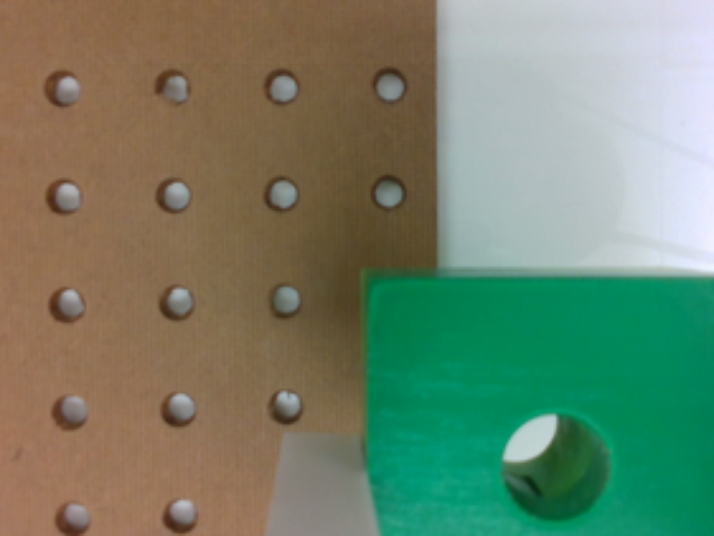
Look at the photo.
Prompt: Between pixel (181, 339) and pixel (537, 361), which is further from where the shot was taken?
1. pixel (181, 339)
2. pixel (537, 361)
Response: 1

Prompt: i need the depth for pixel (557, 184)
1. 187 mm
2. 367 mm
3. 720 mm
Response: 1

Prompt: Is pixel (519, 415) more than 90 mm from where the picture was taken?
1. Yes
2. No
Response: 1

